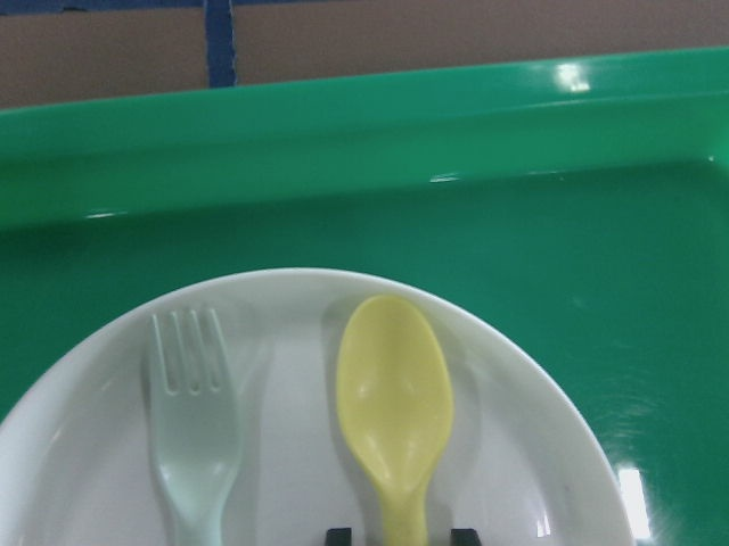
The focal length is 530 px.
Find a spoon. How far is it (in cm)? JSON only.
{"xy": [393, 381], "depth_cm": 15.2}
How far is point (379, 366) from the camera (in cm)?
15.3
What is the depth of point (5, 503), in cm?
14.0
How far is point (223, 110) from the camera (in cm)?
13.5
